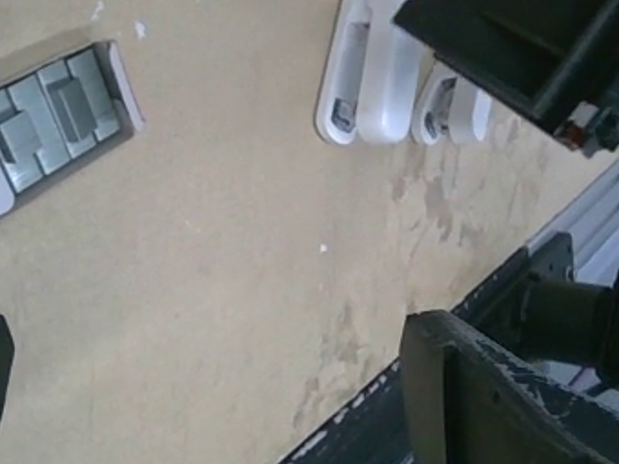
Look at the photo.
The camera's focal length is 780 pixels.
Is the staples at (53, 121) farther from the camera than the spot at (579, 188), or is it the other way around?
The spot at (579, 188)
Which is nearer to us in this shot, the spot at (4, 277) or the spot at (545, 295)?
The spot at (4, 277)
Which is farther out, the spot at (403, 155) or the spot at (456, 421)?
The spot at (403, 155)
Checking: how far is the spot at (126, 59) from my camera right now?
305 mm
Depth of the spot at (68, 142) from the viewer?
277 mm
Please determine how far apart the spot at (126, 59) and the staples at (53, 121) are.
48 mm
